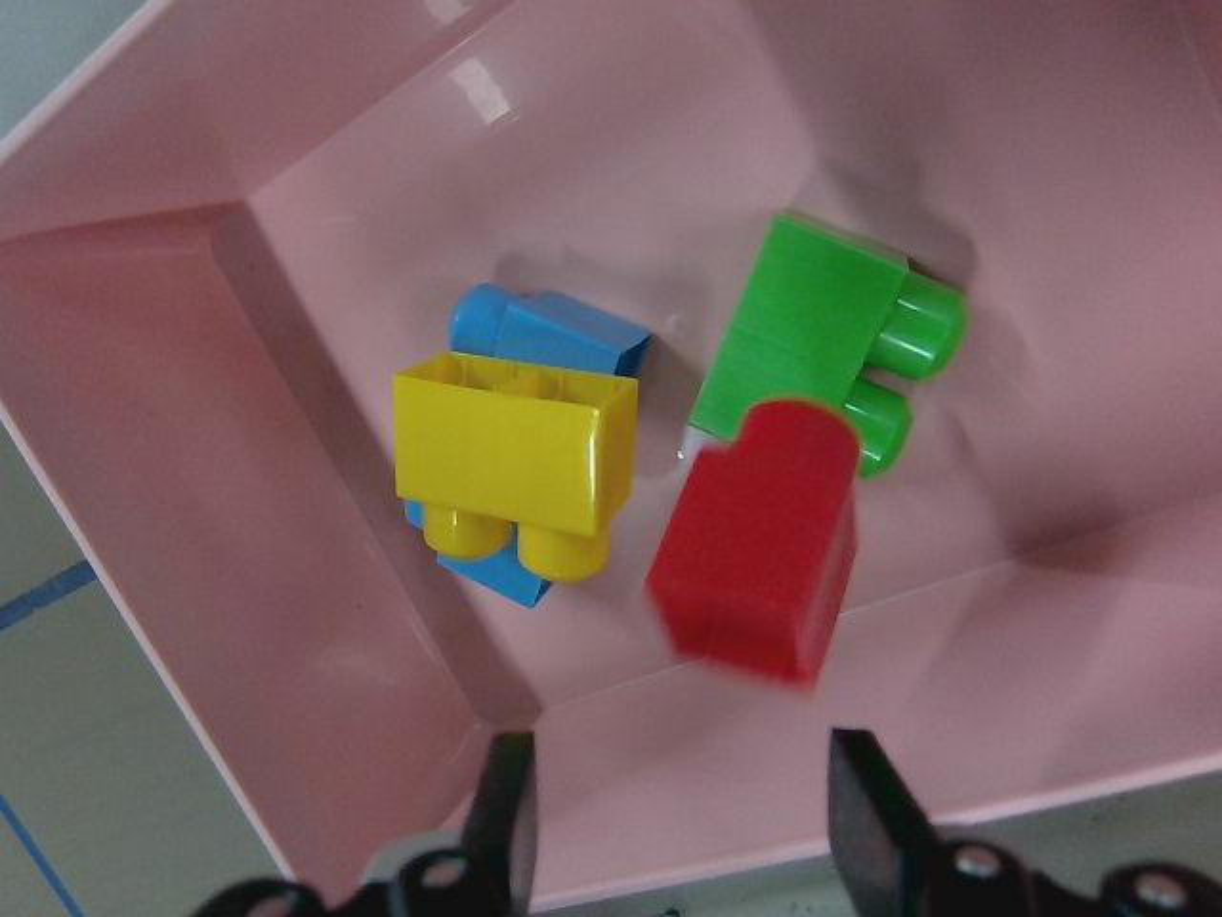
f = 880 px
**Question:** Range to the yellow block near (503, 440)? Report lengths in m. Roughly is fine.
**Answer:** 0.24 m or so.

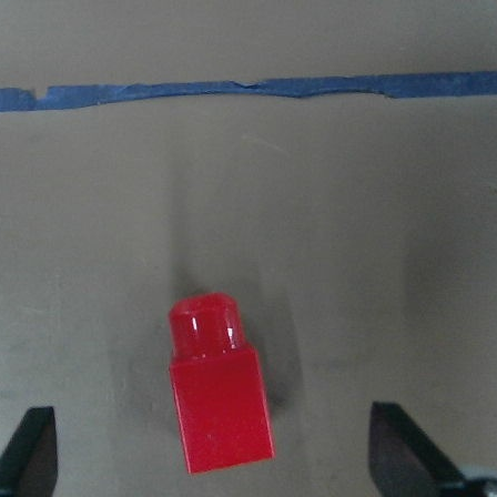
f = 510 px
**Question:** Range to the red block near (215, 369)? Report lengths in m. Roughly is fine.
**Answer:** 0.18 m or so.

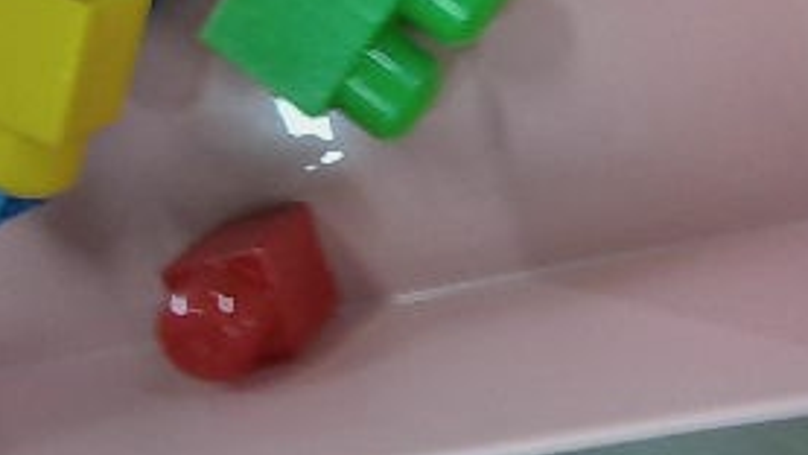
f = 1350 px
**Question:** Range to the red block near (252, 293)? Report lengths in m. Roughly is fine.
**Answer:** 0.36 m or so.

